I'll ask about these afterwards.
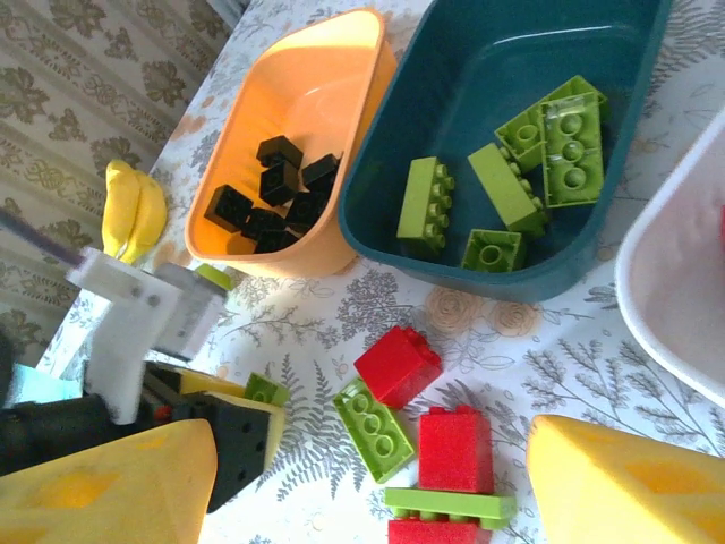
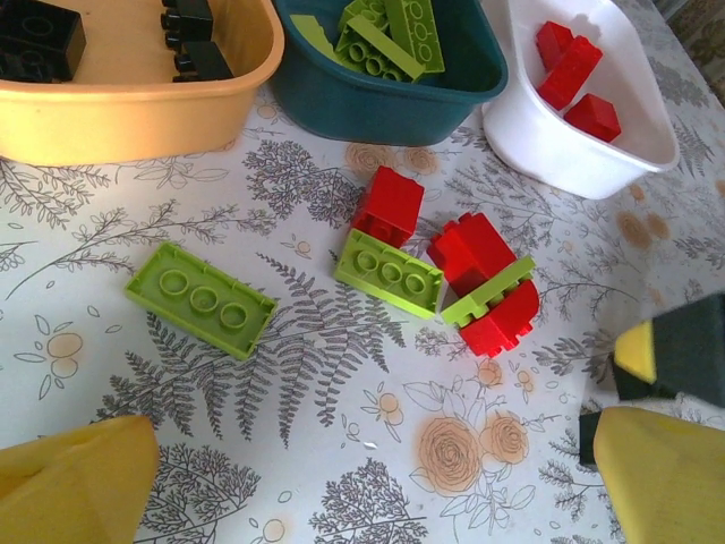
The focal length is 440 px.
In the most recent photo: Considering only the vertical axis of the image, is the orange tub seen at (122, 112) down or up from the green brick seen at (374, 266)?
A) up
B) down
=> A) up
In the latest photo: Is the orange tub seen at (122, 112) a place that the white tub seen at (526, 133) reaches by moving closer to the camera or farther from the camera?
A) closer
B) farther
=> A) closer
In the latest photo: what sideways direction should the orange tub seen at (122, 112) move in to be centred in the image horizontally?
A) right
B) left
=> A) right
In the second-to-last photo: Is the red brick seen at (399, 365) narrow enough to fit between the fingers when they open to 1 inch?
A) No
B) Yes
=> A) No
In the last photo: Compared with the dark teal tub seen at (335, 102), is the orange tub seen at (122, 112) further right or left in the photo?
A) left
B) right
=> A) left
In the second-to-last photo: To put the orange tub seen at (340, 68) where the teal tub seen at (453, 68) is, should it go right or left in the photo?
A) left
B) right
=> B) right
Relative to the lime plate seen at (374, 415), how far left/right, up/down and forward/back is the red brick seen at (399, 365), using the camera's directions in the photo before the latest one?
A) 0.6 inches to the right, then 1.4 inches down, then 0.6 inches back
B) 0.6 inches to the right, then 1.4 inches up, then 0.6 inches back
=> B) 0.6 inches to the right, then 1.4 inches up, then 0.6 inches back
